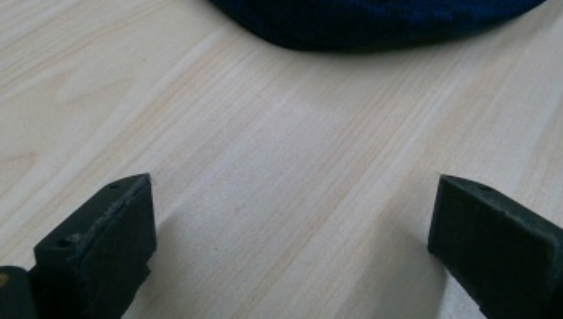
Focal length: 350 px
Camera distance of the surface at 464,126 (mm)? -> 134 millimeters.
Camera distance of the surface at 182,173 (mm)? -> 117 millimeters.
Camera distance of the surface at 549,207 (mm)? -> 121 millimeters.
